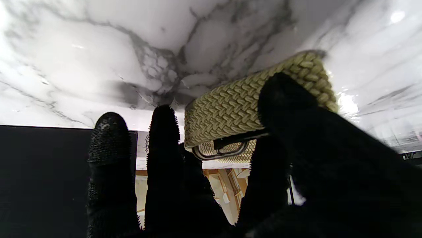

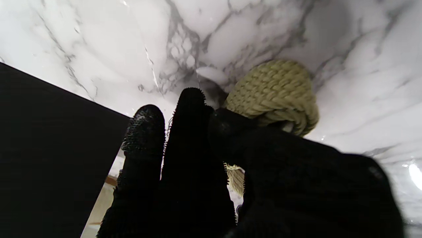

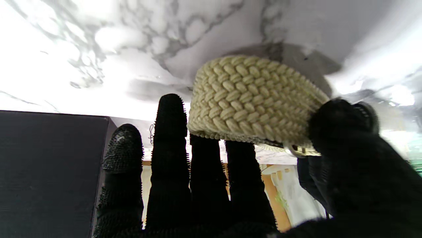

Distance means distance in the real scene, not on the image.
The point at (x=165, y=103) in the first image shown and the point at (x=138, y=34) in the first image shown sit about 63 millimeters from each other.
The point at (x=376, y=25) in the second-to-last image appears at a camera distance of 76 millimeters.
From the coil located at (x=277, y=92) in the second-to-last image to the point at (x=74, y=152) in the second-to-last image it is 161 millimeters.
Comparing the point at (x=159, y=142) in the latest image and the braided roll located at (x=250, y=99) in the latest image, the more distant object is the point at (x=159, y=142) in the latest image.
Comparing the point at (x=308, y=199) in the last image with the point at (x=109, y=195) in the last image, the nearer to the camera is the point at (x=109, y=195) in the last image.
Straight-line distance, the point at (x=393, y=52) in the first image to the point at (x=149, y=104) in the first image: 149 millimeters.
